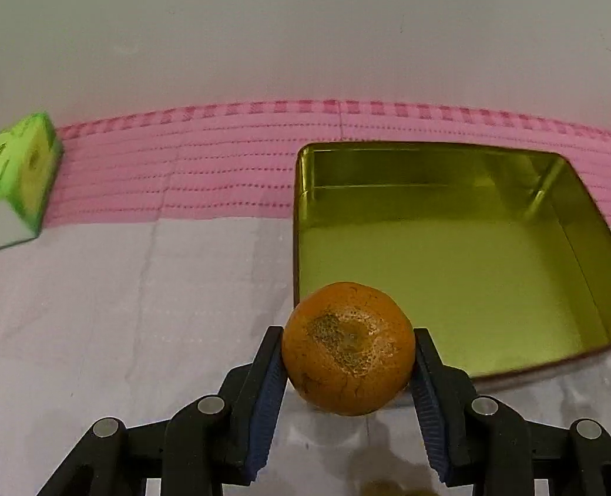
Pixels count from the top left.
the spot at (551, 118) depth from viewpoint - 0.348 meters
distance from camera to the spot at (181, 275) - 0.253 meters
Euclidean the spot at (598, 370)–the spot at (423, 304) - 0.150 meters
estimated depth of the spot at (384, 111) - 0.351 meters
depth of the spot at (423, 304) - 0.232 meters
the spot at (261, 37) z distance from camera - 0.309 meters
the spot at (598, 370) camera distance - 0.189 meters
